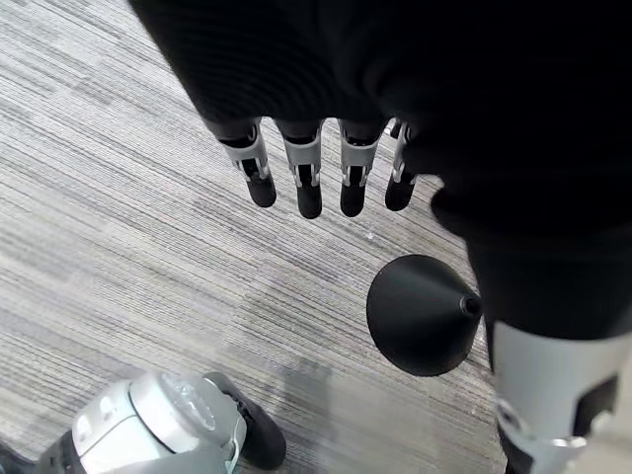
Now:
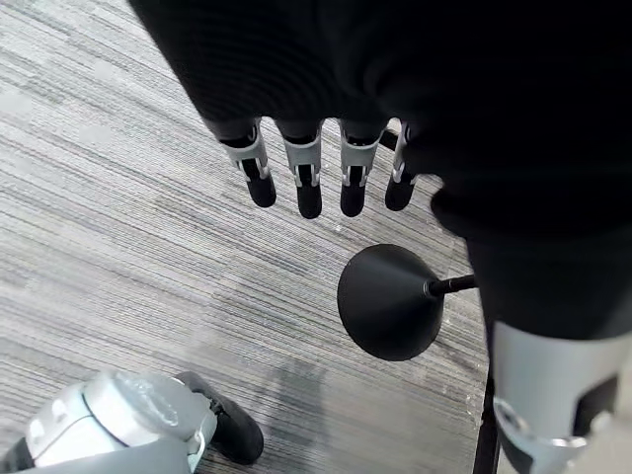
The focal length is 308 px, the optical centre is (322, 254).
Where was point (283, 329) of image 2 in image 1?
[311, 335]
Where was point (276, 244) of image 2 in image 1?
[307, 249]
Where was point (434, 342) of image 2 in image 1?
[465, 359]
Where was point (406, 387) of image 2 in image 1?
[434, 404]
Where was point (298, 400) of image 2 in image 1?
[323, 409]
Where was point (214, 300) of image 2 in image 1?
[245, 302]
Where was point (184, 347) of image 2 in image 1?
[213, 347]
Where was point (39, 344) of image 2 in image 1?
[78, 335]
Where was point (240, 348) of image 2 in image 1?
[267, 351]
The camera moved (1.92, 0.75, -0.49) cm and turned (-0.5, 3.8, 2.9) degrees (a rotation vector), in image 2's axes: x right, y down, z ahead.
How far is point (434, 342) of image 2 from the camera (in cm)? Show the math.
In image 1: (465, 359)
Lens distortion: small
Corrected for the turn = (465, 359) rotated by (0.5, -3.8, -2.9) degrees = (445, 346)
Shift in x = 445 - 434 = 11 px
Pixels from centre = 445 - 322 = 123 px
Depth = (focal length · move right - pixels from centre · move ahead) / shift = (308 · 1.92 - 123 · (-0.49)) / 11 = (591.36 - (-60.27)) / 11 = 651.63 / 11 = 59.2 cm
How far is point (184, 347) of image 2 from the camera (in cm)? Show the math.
In image 1: (213, 347)
Lens distortion: small
Corrected for the turn = (213, 347) rotated by (0.5, -3.8, -2.9) degrees = (195, 352)
Shift in x = 195 - 184 = 11 px
Pixels from centre = 195 - 322 = -127 px
Depth = (focal length · move right - pixels from centre · move ahead) / shift = (308 · 1.92 - (-127) · (-0.49)) / 11 = (591.36 - 62.23) / 11 = 529.13 / 11 = 48.1 cm
